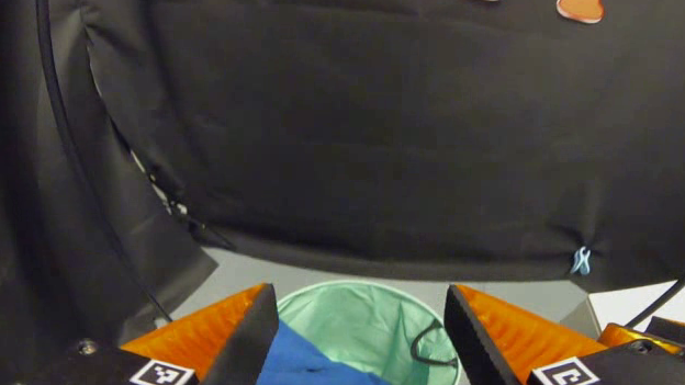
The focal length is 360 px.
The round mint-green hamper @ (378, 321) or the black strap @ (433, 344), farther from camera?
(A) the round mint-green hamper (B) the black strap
A
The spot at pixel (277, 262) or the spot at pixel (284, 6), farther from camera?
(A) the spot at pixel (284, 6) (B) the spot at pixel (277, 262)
B
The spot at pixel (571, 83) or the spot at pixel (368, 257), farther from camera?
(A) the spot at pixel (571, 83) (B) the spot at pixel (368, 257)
B
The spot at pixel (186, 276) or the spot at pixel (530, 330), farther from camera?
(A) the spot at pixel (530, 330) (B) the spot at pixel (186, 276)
B
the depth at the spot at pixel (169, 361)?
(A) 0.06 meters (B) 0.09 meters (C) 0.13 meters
B
